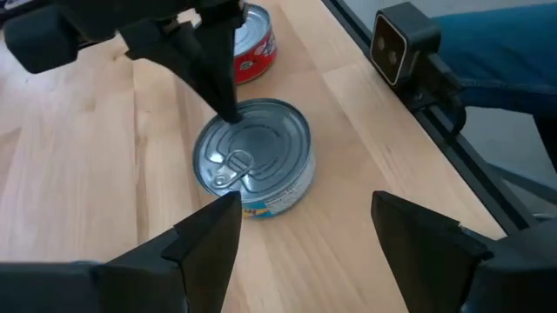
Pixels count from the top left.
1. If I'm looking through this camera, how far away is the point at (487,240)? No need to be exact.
around 0.07m
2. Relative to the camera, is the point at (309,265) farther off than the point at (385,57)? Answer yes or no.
no
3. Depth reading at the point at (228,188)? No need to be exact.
around 0.18m
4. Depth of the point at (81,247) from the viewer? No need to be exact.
around 0.22m
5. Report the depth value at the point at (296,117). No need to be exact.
around 0.20m
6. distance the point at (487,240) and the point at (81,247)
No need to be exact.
around 0.26m
